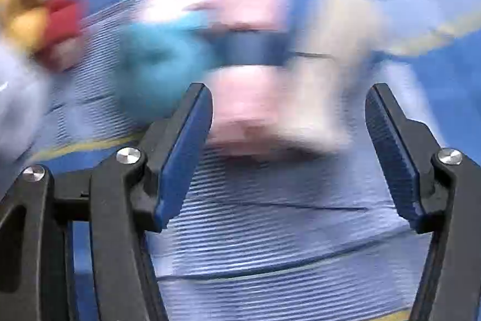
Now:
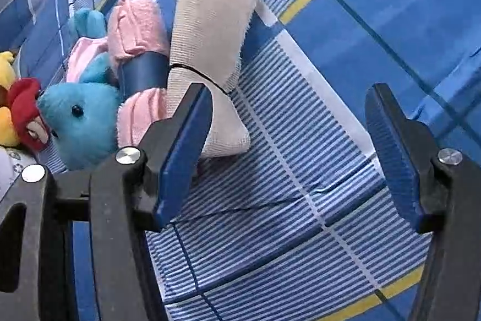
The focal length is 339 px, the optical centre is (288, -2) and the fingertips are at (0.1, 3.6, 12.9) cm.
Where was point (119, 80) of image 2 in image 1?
[221, 44]
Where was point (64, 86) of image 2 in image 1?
[151, 23]
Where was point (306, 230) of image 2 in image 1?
[368, 240]
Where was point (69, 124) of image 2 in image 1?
[144, 65]
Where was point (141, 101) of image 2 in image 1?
[249, 72]
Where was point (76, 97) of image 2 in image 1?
[162, 44]
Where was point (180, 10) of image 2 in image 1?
[324, 9]
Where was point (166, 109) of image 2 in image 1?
[280, 90]
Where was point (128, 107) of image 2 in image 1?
[232, 74]
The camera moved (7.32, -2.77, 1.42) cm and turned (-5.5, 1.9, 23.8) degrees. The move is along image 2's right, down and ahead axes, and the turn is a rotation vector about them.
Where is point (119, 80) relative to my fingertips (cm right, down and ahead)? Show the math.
Same point in image 1: (221, 44)
Lens distortion: too large to triangulate
Depth by eye ≈ 20.1 cm
Right of the camera ≈ -11.3 cm
Down from the camera ≈ 5.4 cm
Offset = (right, down, depth) - fingertips = (-11.3, 5.4, 20.1) - (0.1, 3.6, 12.9) = (-11.4, 1.8, 7.2) cm
Between the fingers? no
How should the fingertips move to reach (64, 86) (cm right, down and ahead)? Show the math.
Same point in image 1: (151, 23)
Lens distortion: too large to triangulate
Depth by eye ≈ 19.4 cm
Right of the camera ≈ -15.7 cm
Down from the camera ≈ 6.2 cm
Offset = (right, down, depth) - fingertips = (-15.7, 6.2, 19.4) - (0.1, 3.6, 12.9) = (-15.8, 2.6, 6.5) cm
Between the fingers? no
